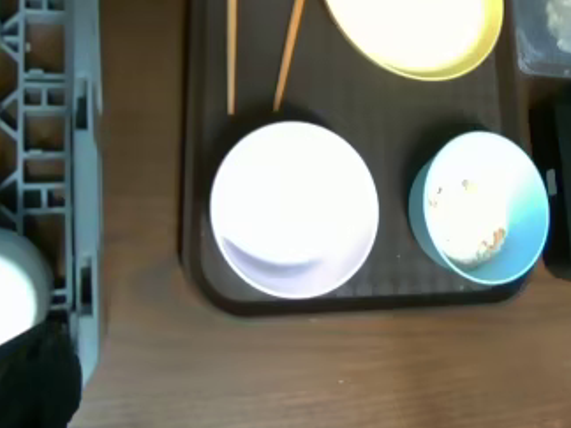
Advancing 20 inches: do the gripper fingertips pass the white bowl at x=295, y=203? Answer: yes
Would the light-blue bowl at x=480, y=155 need to move right or left in this photo to end up aligned with the gripper? Answer: left
Can you say whether moving the gripper left would take it away from the white bowl at x=295, y=203? Answer: no
